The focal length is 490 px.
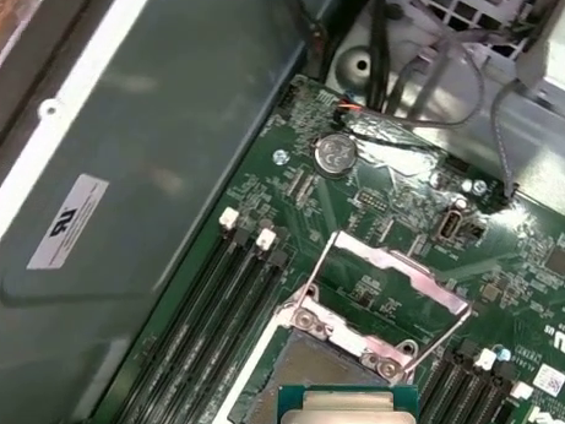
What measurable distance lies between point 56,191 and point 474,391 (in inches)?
7.69

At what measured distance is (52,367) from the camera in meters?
0.180

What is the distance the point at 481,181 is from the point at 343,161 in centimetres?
6.9

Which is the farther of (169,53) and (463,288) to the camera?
(463,288)

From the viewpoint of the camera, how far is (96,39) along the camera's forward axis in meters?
0.102

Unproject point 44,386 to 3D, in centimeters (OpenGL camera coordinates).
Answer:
(-9.0, -6.6, -18.4)

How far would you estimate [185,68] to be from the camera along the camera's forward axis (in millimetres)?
157

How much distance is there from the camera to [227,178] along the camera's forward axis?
24.9cm

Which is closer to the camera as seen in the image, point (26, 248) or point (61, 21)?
point (61, 21)

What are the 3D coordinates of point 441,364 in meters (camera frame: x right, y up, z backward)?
(0.076, -0.072, -0.222)

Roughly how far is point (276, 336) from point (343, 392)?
8.6 centimetres

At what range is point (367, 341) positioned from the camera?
224mm

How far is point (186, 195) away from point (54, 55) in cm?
11.5

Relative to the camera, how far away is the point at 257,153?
0.825ft

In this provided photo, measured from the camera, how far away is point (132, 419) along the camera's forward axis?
23.6cm

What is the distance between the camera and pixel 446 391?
0.222 metres

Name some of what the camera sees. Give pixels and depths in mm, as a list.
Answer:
- cpu cover (408, 273): 234 mm

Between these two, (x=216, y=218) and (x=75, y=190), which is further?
(x=216, y=218)
